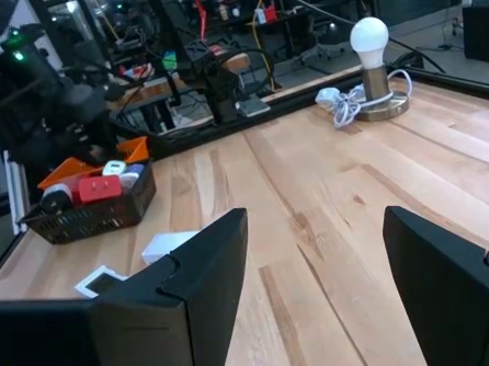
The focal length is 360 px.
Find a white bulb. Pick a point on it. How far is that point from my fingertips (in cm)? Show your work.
Where the fingertips would meet: at (324, 227), depth ≈ 10.9 cm
White bulb: at (371, 32), depth ≈ 57.2 cm
Forward = object depth − fingertip depth = 57.2 − 10.9 = 46.3 cm
Right of the fingertips ≈ 12.0 cm
Down from the fingertips ≈ -23.3 cm
Distance = √(forward² + right² + down²) = √(46.3² + 12.0² + (-23.3)²) = 53.2 cm
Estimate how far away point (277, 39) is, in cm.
403.7
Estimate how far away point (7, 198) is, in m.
0.652
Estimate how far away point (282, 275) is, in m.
0.321
